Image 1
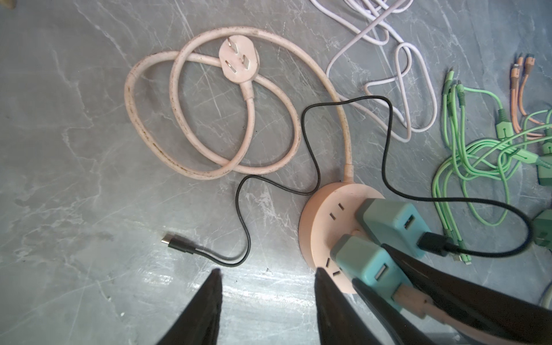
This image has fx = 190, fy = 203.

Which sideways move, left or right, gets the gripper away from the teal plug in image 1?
left

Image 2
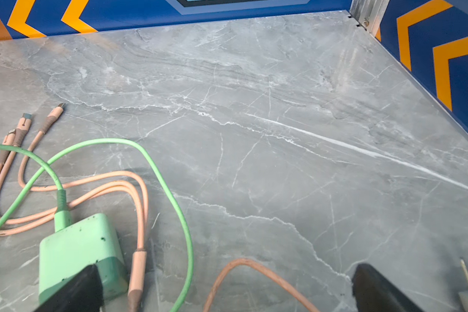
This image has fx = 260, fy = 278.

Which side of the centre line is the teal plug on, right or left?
left

